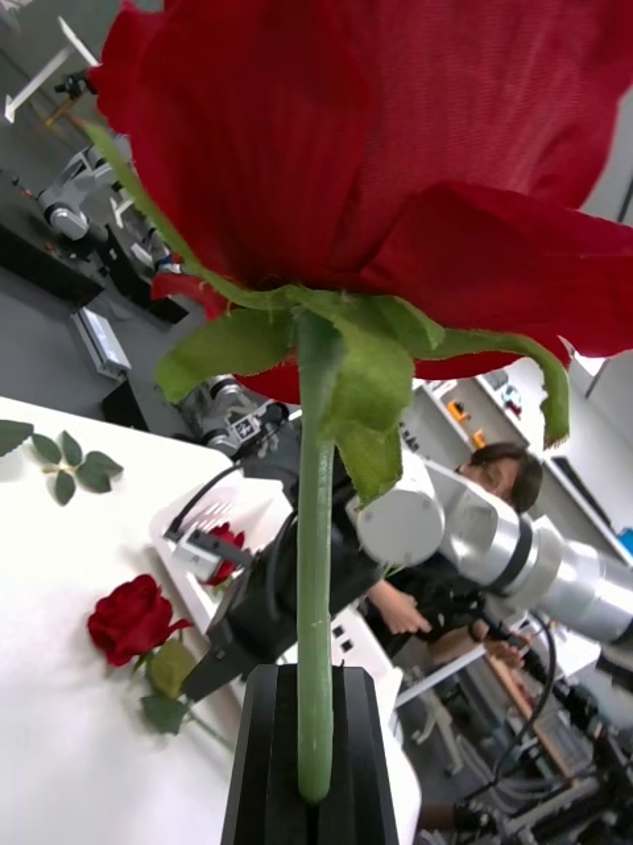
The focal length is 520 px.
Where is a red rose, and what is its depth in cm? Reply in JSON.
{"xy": [135, 617], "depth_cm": 48.4}
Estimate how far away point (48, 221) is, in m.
2.627
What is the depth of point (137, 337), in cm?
336.4
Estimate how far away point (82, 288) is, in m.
2.766
